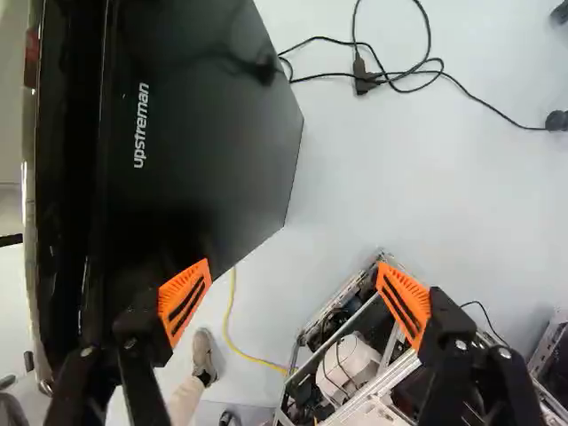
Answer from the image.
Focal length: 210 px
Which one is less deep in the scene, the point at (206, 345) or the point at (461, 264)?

the point at (461, 264)

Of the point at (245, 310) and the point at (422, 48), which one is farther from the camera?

the point at (245, 310)

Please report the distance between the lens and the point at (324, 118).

approximately 851mm

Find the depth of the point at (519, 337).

approximately 829mm

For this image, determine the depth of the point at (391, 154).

approximately 828mm

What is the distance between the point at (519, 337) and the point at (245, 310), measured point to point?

approximately 1162mm

